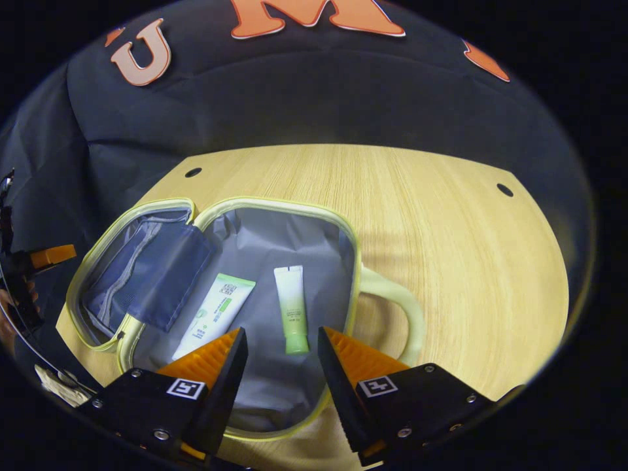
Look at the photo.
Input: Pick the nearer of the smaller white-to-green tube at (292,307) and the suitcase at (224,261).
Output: The smaller white-to-green tube
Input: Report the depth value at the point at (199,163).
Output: 523 millimeters
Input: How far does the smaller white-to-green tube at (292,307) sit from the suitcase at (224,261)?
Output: 119 millimeters
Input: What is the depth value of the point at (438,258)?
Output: 261 millimeters
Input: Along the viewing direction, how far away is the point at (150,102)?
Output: 347 millimeters
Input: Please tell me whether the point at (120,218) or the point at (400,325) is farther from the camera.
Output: The point at (120,218)
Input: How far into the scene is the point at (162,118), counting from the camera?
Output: 412 millimeters
